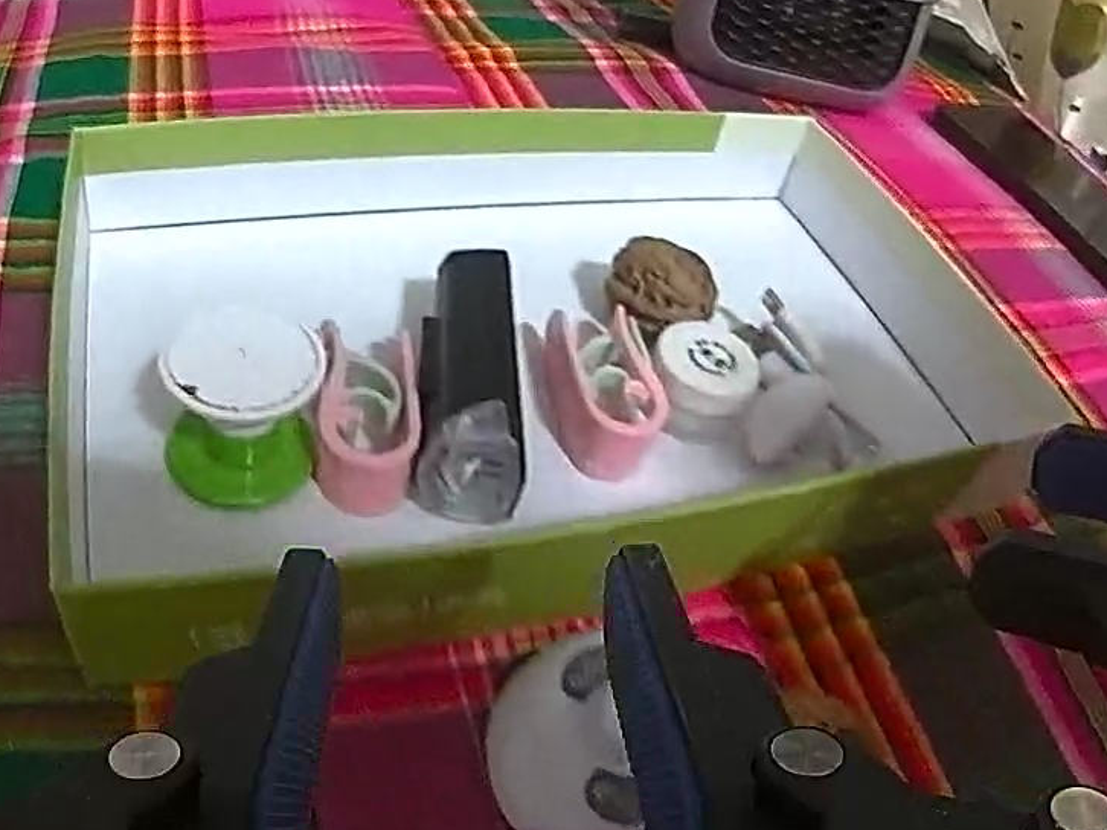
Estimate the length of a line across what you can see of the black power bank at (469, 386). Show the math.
Real span ≈ 2.2 cm
Edge pixels: (418, 386), (520, 386)
Apparent span = 520 − 418 = 102 px
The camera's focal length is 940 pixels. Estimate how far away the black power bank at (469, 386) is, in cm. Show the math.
Distance = focal length × real span ÷ apparent span = 940 × 2.2 ÷ 102 = 20.3 cm
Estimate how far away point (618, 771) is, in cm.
14.7
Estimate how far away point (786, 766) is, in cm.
7.5
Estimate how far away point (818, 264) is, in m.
0.304
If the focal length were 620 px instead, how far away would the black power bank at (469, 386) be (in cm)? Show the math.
Distance = focal length × real span ÷ apparent span = 620 × 2.2 ÷ 102 = 13.4 cm
